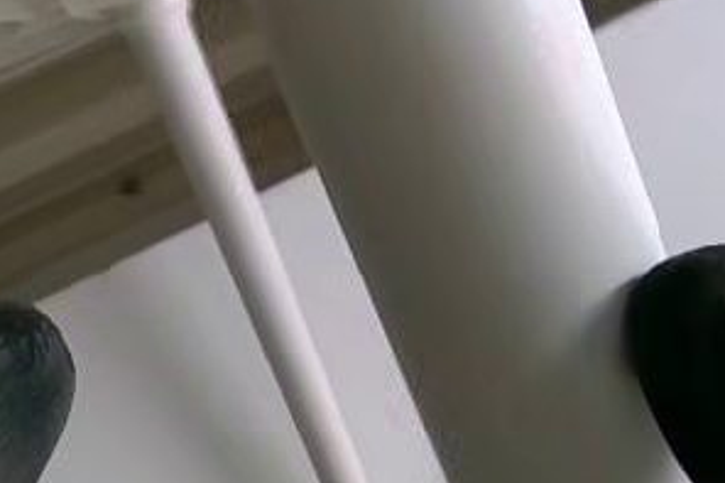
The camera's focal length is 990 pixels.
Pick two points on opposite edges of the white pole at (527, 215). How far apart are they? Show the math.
Actual size ≈ 2.8 cm
Opposite edges: (369, 281), (636, 170)
Size in the image = √((636 - 369)² + (281 - 170)²) = 289 px
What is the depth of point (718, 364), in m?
0.08
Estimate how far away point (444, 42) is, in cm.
8.4
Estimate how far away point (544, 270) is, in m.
0.09
